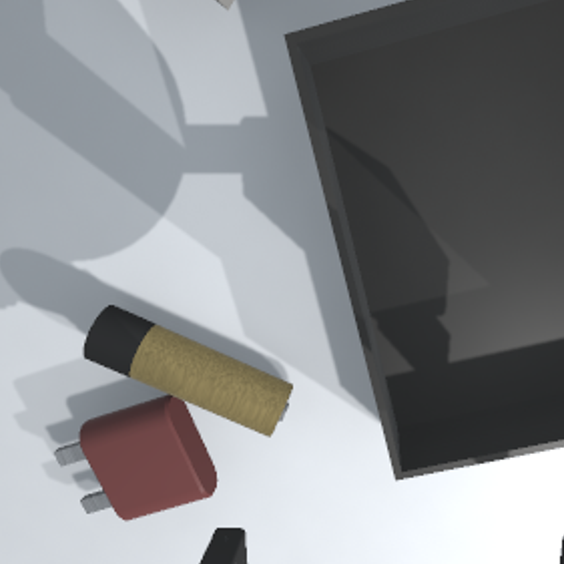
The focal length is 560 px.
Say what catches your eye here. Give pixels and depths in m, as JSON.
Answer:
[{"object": "tray", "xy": [520, 203], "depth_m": 0.184}, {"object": "battery", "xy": [187, 370], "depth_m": 0.196}, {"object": "charger", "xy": [143, 458], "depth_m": 0.207}]

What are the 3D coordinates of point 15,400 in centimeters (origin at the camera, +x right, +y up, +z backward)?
(-10.2, -4.8, -23.1)

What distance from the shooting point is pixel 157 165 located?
0.673 feet

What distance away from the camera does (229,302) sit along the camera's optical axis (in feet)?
0.689

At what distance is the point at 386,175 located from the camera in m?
0.190

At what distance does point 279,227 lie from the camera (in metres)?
0.202

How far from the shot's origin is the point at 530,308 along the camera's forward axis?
19.0 cm

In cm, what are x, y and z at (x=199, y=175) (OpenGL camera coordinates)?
(-2.7, 3.5, -20.3)

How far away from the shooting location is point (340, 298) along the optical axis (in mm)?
203

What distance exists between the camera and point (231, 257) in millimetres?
207

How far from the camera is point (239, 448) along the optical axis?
22.1 centimetres
